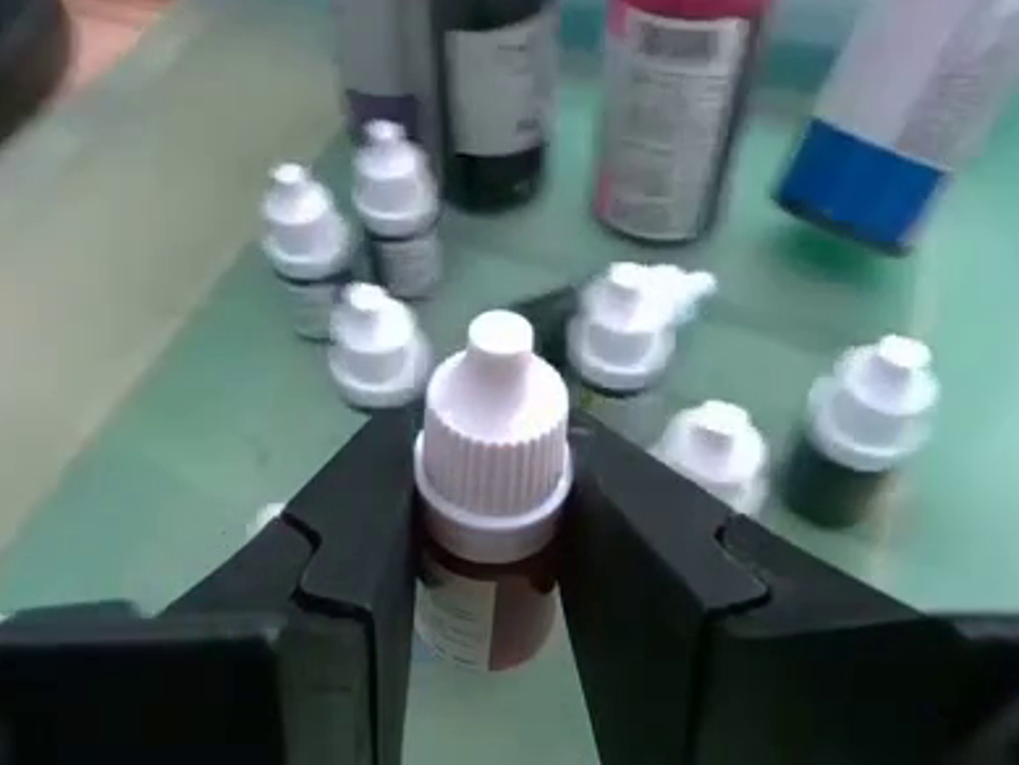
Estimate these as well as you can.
The white-capped bottle seen at (307, 231) is approximately 0.020 m in width.
